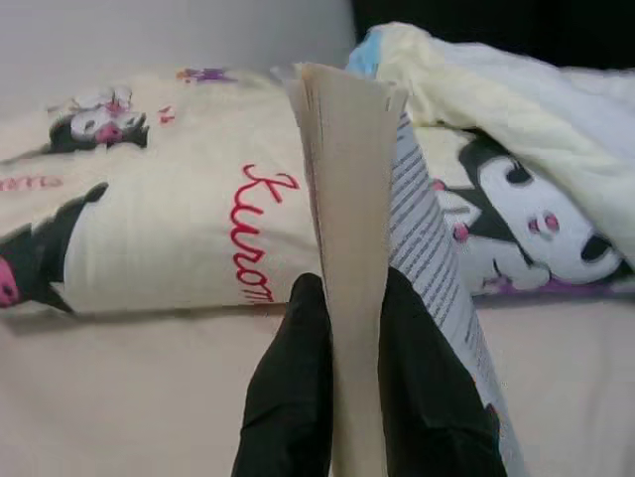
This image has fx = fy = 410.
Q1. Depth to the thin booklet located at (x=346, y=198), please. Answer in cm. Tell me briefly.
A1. I'd estimate 8.6 cm.

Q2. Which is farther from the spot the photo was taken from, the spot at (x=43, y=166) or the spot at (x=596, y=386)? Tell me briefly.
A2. The farther one is the spot at (x=43, y=166).

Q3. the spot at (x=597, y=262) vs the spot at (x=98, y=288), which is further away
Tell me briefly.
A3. The spot at (x=98, y=288) is the farther one.

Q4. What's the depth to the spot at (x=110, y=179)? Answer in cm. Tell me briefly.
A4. It's 30.9 cm away.

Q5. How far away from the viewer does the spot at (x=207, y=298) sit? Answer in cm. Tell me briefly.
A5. It's 30.6 cm away.

